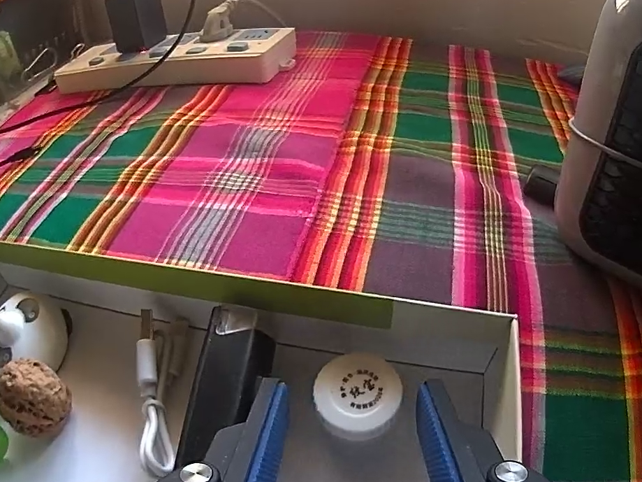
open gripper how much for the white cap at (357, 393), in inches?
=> Looks like 1.0 in.
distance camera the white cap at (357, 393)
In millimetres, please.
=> Roughly 123 mm.
